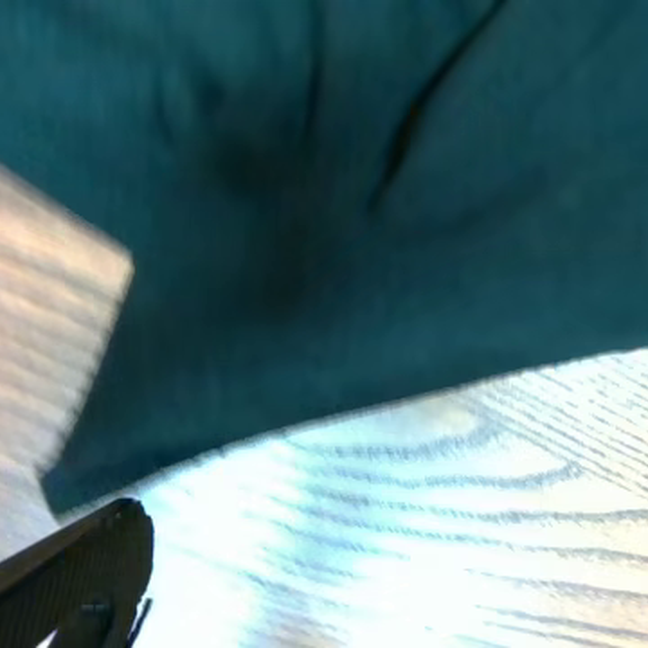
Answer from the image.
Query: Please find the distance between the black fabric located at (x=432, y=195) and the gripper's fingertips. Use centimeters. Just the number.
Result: 9.9
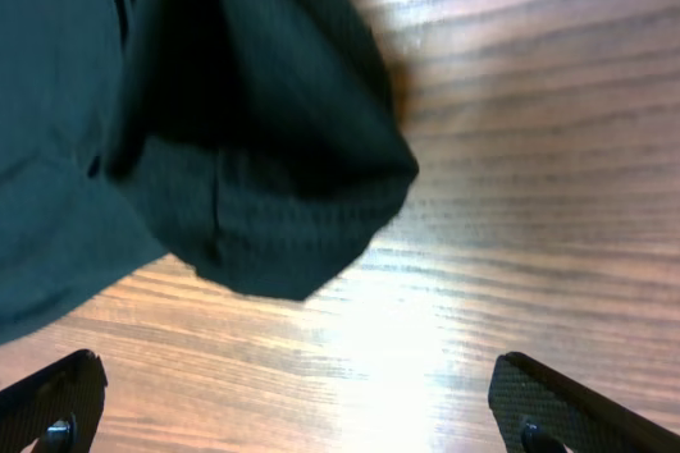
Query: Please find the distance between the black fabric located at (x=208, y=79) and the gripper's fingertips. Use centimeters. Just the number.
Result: 13.3
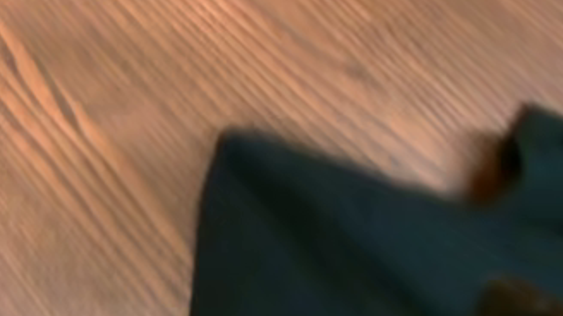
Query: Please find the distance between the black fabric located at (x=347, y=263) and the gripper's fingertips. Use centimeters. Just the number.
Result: 17.1
